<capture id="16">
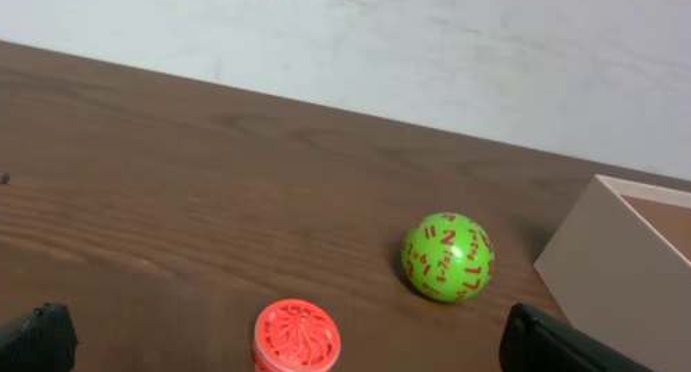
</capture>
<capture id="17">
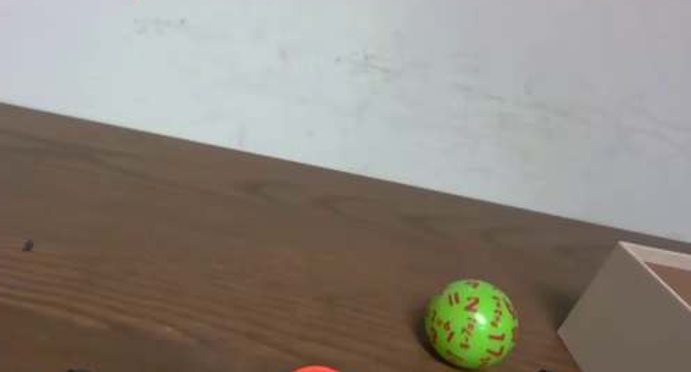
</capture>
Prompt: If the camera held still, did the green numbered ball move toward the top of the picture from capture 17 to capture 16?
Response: Yes

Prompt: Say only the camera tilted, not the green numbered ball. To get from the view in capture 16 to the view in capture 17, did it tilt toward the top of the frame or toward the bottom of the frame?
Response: Toward the top of the frame

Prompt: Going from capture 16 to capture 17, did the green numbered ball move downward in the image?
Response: Yes

